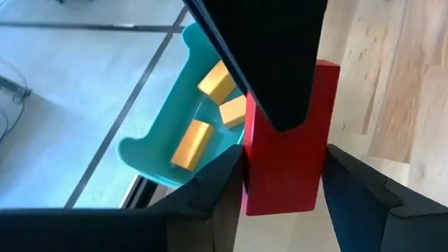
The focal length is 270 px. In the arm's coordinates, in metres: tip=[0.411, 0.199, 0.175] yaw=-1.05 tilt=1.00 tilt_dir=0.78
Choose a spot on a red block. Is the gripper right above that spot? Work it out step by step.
Red block: at (285, 146)
Where the gripper would land: (284, 158)
Error right in the image ≈ 0.006 m
Error up in the image ≈ -0.004 m
Image right, in the arm's axes = (cos(yaw), sin(yaw)) = (cos(-1.05), sin(-1.05)) = (0.498, -0.867)
Image up, in the arm's axes = (-sin(yaw), cos(yaw)) = (0.867, 0.498)
Move = error right × image right + error up × image up = 0.006 × (0.498, -0.867) + (-0.004) × (0.867, 0.498) = (0.000, -0.007) m
Goal = tip + move = (0.411, 0.199) + (0.000, -0.007) = (0.411, 0.192) m
Distance to move = √(0.000² + (-0.007)²) = 0.007 m
Lined up (within 0.02 m)? 0.007 < 0.02, so yes
